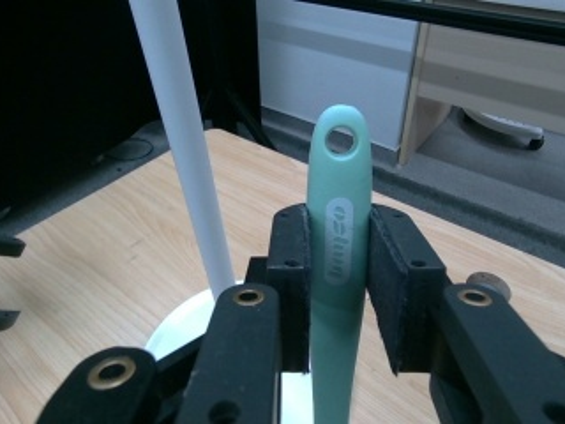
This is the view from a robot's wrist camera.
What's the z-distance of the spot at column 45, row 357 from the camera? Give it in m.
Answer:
about 0.402 meters
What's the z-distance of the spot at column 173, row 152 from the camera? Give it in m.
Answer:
about 0.203 meters
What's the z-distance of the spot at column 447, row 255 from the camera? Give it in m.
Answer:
about 0.476 meters
